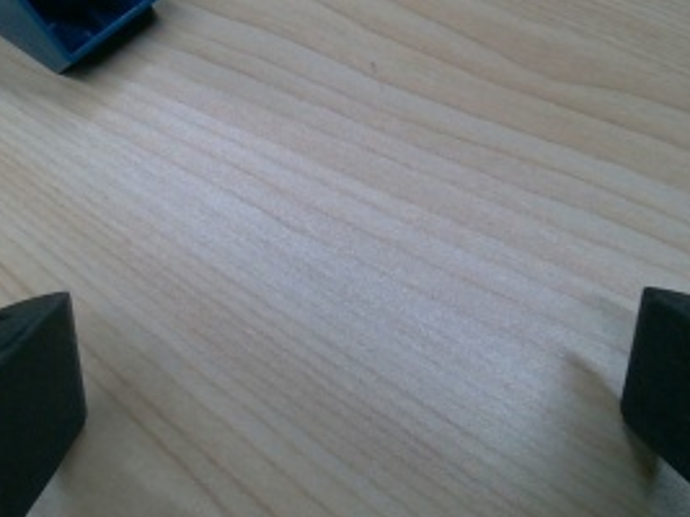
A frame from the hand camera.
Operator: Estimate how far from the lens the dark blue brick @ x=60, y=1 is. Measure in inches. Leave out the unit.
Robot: 4.7
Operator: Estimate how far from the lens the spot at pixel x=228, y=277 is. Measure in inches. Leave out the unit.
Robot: 4.2
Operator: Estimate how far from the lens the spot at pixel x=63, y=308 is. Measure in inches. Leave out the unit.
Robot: 2.9
